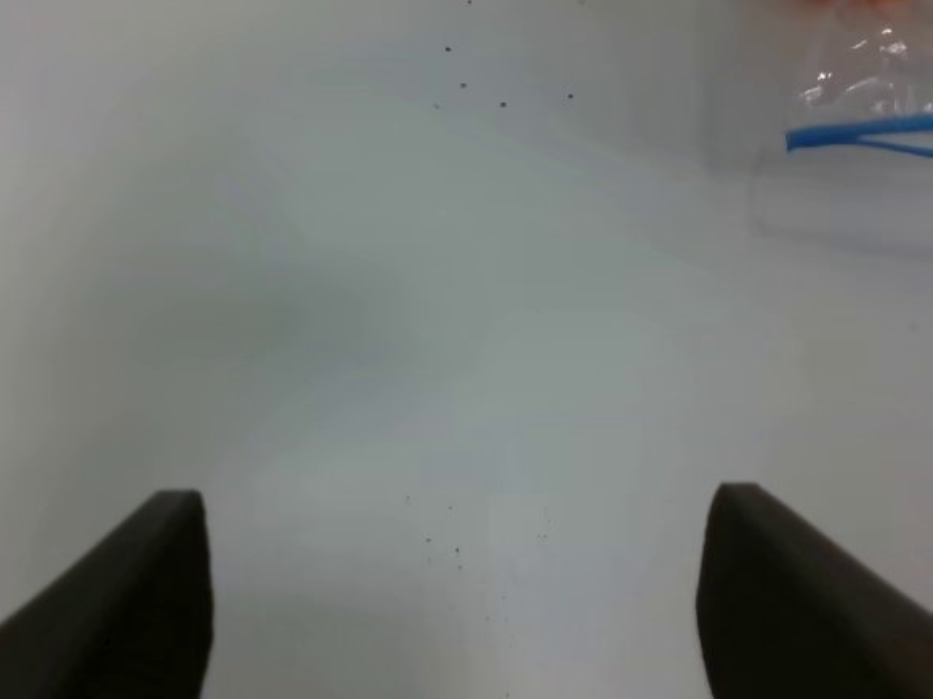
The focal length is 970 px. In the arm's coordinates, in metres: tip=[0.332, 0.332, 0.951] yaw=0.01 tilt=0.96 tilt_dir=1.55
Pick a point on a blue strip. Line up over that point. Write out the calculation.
Blue strip: at (848, 133)
Going straight down, the gripper lands: below the image
Gap right in the image: about 0.201 m
Gap up in the image: about 0.269 m
Image right, in the arm's axes = (cos(yaw), sin(yaw)) = (cos(0.01), sin(0.01)) = (1.000, 0.010)
Image up, in the arm's axes = (-sin(yaw), cos(yaw)) = (-0.010, 1.000)
Move = gap right * image right + gap up * image up = 0.201 * (1.000, 0.010) + 0.269 * (-0.010, 1.000) = (0.198, 0.271) m
Target = tip + move = (0.332, 0.332) + (0.198, 0.271) = (0.530, 0.603) m
Length of the move = sqrt(0.198^2 + 0.271^2) = 0.336 m
Lined up before moving (within 0.02 m)? 0.336 >= 0.02, so no
